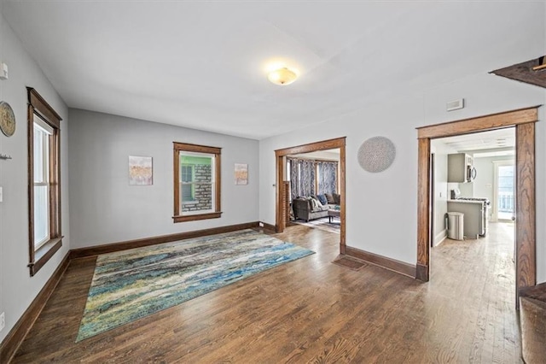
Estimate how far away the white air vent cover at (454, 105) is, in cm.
264.6
